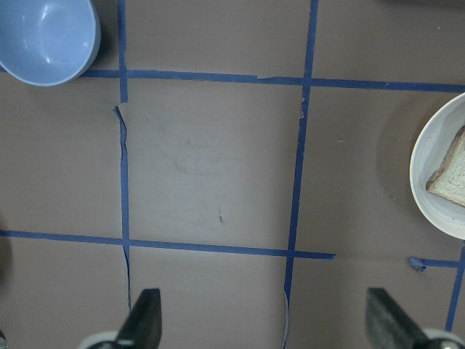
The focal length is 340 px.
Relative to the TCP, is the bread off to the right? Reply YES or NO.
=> YES
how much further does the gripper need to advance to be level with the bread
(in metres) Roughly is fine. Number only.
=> 0.28
